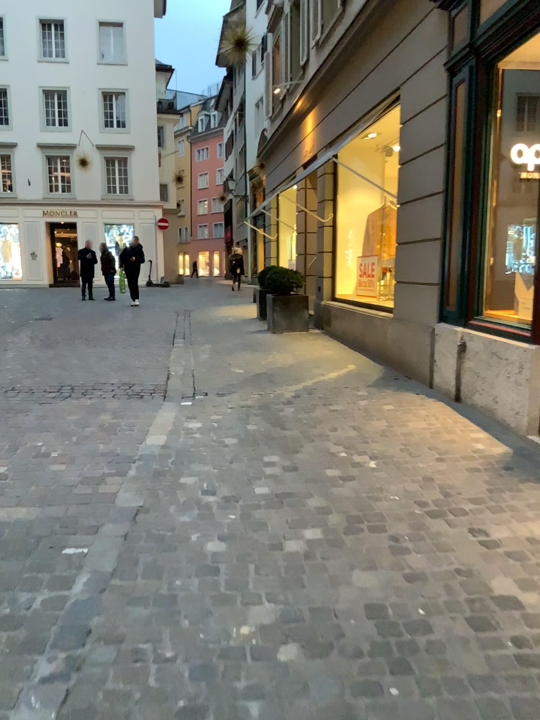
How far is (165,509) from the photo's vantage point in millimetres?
2926

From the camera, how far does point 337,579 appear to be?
2.30m

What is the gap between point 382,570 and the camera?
2361 millimetres

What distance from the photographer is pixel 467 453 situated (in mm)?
3689

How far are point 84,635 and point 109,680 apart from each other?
0.25m

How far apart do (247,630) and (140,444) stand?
2.08 meters

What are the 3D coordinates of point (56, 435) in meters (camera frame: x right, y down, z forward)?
(-1.43, 0.56, 4.02)

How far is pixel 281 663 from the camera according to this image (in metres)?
1.83

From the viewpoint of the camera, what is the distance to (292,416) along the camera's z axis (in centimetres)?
457

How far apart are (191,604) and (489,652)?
1.00m

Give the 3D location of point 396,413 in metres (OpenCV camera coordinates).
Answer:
(0.98, 0.47, 4.61)

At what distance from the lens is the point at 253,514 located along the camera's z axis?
2.87m

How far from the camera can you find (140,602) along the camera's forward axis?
2146 millimetres

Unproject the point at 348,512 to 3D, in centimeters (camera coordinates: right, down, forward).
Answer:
(39, 77, 289)

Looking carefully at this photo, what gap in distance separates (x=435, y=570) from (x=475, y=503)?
28.1 inches

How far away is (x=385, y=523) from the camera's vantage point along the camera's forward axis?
2.77 metres

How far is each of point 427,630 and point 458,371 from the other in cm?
315

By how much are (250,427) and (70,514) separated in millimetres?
1684
